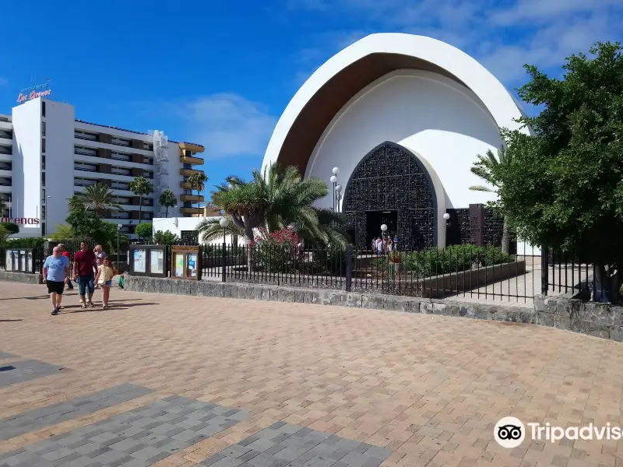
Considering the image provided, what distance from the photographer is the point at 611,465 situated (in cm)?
316

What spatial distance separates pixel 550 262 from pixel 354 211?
20713 mm

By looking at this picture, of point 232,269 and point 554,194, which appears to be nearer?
point 554,194

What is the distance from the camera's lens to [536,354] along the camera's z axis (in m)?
6.05

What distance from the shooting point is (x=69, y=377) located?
5158 mm

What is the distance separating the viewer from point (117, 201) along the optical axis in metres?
66.2

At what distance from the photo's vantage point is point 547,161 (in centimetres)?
697

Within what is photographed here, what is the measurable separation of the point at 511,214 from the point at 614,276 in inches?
72.0

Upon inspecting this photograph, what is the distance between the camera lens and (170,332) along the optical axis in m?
7.74

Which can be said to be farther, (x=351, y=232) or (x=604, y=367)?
(x=351, y=232)

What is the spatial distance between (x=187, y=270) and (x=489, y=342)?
896 centimetres

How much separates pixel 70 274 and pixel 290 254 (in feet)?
24.6

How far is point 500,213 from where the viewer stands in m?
8.35

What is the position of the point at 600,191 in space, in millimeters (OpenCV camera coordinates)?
(3952, -580, 6292)

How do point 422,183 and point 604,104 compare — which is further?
point 422,183

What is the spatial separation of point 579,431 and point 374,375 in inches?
82.5

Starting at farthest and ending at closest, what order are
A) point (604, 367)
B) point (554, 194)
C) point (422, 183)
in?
1. point (422, 183)
2. point (554, 194)
3. point (604, 367)

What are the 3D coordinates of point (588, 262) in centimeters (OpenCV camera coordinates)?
(458, 48, 762)

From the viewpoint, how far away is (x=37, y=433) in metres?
3.70

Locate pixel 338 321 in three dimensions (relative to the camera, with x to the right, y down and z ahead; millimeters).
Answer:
(498, 1633, 8587)

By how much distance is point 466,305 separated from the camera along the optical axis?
8745 mm

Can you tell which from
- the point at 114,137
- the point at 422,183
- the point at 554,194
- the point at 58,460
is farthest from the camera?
the point at 114,137

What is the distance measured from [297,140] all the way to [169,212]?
151ft
